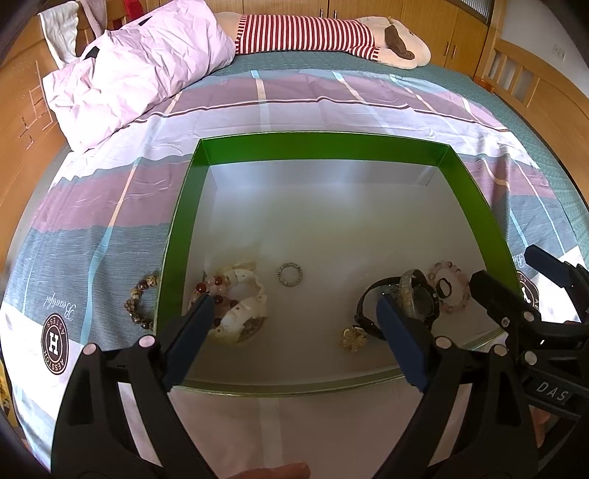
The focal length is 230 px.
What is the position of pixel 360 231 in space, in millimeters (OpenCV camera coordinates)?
(69, -3, 228)

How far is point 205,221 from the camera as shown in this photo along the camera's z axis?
0.683ft

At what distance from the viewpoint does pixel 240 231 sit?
8.82 inches

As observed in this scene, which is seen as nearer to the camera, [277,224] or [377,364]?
[377,364]

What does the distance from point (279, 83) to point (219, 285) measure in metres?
0.464

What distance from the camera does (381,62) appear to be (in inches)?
24.12

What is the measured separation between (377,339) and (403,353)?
0.109 meters

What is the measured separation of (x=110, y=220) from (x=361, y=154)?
1.056 ft

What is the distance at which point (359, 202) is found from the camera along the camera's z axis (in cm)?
24.7

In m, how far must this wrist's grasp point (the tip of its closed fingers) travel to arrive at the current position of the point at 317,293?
0.068

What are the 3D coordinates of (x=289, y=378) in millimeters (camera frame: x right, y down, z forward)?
(-4, 115, 155)

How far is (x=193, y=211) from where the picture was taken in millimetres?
181

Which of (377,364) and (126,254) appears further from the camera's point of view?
(126,254)

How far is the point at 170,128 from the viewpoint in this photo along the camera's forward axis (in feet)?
1.110

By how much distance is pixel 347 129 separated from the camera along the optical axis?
0.332 metres

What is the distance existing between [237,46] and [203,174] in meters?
0.728

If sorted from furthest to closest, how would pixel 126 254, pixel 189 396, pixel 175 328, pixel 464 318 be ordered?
pixel 126 254
pixel 464 318
pixel 189 396
pixel 175 328

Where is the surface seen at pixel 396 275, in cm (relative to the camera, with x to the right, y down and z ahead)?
(10.0, 3.9, 20.3)

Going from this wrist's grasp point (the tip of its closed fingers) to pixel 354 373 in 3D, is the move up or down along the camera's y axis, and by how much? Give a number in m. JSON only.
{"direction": "down", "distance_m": 0.080}

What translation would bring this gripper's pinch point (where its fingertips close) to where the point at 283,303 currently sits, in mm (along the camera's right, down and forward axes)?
(-9, 24, 58)

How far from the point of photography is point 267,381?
0.153 metres

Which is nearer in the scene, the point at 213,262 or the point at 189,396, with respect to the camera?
the point at 189,396

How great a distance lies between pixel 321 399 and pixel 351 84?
1.926 feet

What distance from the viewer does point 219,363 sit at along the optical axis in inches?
6.23

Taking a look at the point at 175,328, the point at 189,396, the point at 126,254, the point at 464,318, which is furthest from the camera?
the point at 126,254

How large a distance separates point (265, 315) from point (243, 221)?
0.109m

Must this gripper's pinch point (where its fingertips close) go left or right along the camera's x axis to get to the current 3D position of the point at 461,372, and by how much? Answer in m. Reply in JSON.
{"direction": "right", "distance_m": 0.055}
